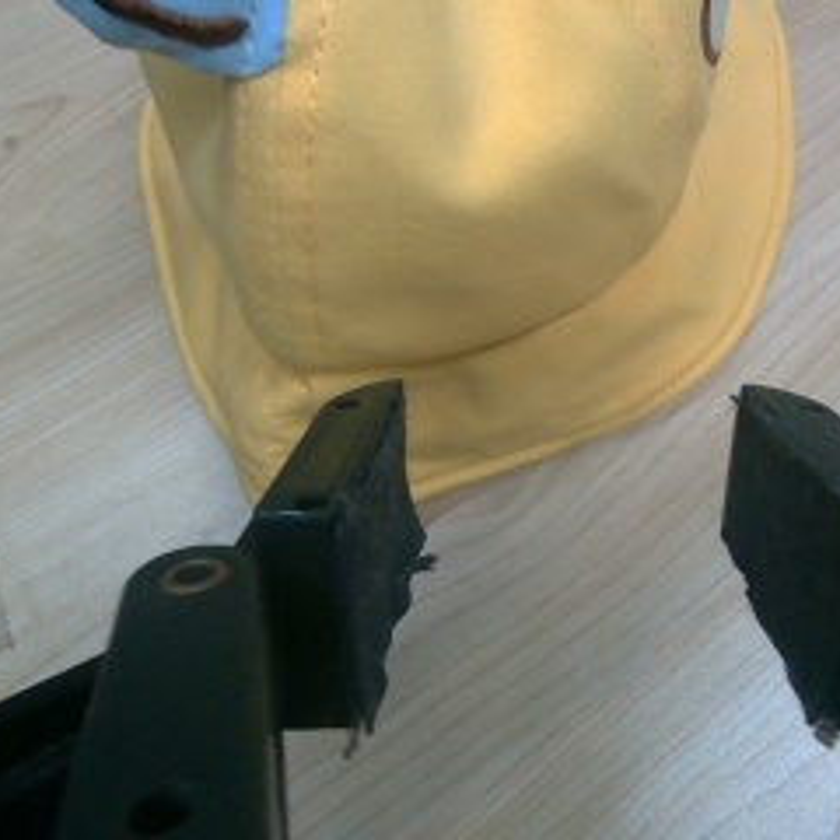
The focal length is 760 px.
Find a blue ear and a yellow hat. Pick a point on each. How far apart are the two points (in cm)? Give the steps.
Blue ear: at (218, 36), depth ≈ 10.6 cm
Yellow hat: at (467, 204), depth ≈ 12.6 cm
Difference in the image plane ≈ 3.8 cm
Depth difference = 12.6 - 10.6 = 2.0 cm
Total distance = √(difference in the image plane² + depth difference²) = √(3.8² + 2.0²) = 4.3 cm
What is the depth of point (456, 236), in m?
0.13
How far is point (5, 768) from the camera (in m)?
0.06
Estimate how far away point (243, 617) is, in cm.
6.5
